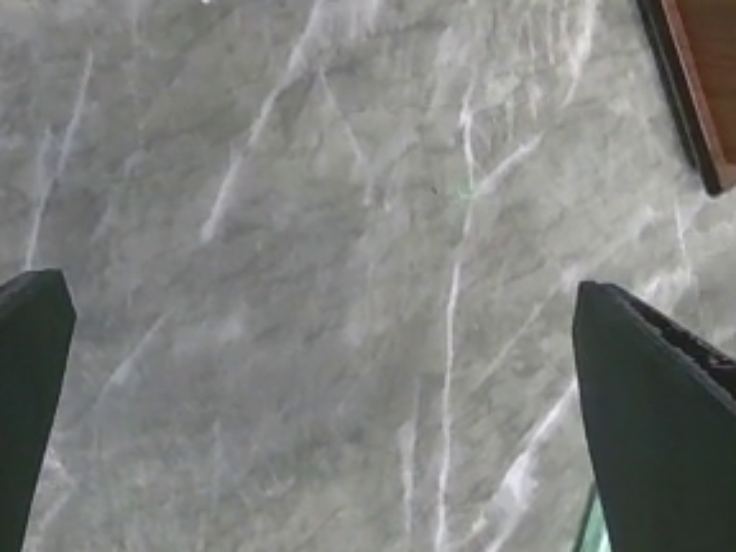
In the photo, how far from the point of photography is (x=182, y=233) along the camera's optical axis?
0.879ft

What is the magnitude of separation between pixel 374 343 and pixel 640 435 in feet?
0.594

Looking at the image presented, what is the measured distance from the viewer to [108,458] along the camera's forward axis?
0.271m

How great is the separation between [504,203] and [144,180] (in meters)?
0.110

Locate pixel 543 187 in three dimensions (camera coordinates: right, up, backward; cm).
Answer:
(5.4, 2.8, -31.1)

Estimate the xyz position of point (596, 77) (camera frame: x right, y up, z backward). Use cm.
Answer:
(7.2, 6.3, -31.3)

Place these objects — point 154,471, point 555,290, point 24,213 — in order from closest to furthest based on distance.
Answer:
1. point 24,213
2. point 154,471
3. point 555,290

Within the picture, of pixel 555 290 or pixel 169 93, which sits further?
pixel 555 290

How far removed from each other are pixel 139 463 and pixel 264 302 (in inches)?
2.14

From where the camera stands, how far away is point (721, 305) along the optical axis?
349 mm

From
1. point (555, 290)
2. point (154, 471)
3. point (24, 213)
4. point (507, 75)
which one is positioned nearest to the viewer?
point (24, 213)

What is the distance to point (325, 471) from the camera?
29.8cm

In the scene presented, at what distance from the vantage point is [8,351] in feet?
0.409

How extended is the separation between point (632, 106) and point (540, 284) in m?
0.066

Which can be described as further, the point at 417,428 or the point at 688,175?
the point at 688,175

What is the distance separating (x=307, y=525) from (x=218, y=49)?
13.9cm

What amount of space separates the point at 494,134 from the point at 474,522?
0.399 ft

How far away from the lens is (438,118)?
0.293 m

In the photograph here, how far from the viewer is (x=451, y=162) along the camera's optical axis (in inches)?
11.68

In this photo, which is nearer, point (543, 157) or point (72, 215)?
point (72, 215)

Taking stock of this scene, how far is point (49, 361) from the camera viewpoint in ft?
0.461

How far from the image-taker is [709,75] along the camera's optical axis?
303 mm

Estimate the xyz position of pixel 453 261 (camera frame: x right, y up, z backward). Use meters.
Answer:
(0.026, 0.005, -0.303)
